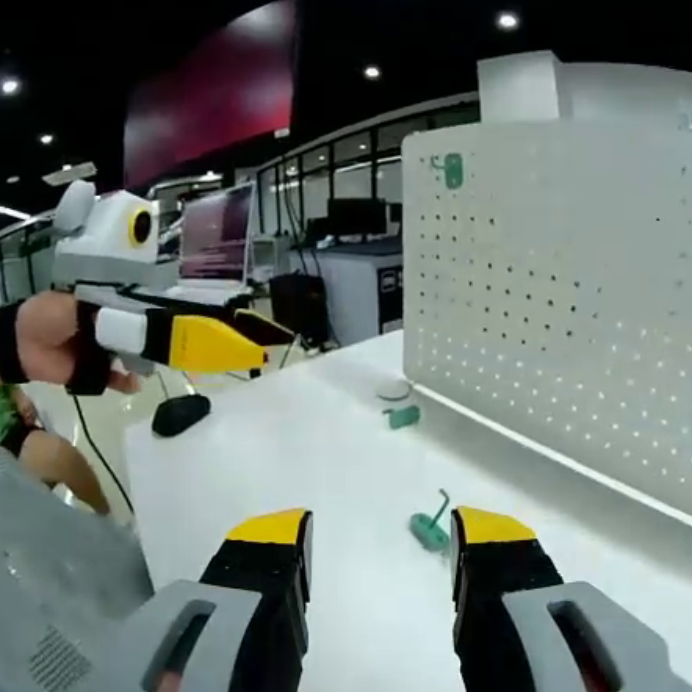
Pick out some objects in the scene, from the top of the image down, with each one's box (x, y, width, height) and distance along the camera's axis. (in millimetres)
1. green plastic hook: [431, 153, 32, 36]; 337 mm
2. large display screen: [180, 183, 74, 97]; 693 mm
3. black computer monitor: [327, 197, 60, 39]; 2811 mm
4. black computer mouse: [152, 395, 59, 42]; 393 mm
5. green plastic hook: [382, 405, 39, 24]; 414 mm
6. green plastic hook: [409, 490, 42, 63]; 266 mm

